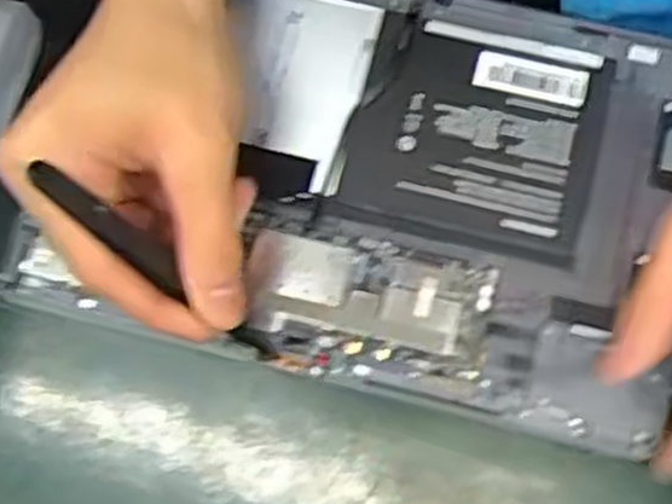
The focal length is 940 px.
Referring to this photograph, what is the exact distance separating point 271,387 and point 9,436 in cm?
10.7

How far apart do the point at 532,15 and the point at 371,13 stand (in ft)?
0.220

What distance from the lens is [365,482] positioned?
0.377 meters

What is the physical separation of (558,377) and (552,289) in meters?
0.034

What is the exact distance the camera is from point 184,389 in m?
0.389

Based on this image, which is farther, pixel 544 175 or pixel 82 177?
pixel 544 175

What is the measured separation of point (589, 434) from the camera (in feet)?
1.143

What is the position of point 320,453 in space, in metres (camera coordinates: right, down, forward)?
(-0.006, 0.081, 0.382)

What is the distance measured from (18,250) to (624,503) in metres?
0.258

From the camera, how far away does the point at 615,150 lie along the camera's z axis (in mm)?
373

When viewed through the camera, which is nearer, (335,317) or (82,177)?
(82,177)

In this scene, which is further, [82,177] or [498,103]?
[498,103]

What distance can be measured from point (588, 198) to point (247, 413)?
0.530ft

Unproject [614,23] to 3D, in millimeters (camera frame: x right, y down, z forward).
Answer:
(115, -94, 383)

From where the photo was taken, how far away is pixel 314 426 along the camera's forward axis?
384mm

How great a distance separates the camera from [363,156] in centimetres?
37.9

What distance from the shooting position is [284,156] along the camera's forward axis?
1.242 feet

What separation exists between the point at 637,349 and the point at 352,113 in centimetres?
14.6

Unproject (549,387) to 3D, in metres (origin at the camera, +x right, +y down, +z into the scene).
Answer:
(0.080, 0.051, 0.354)

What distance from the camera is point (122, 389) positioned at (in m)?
0.391

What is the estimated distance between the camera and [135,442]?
1.268 feet
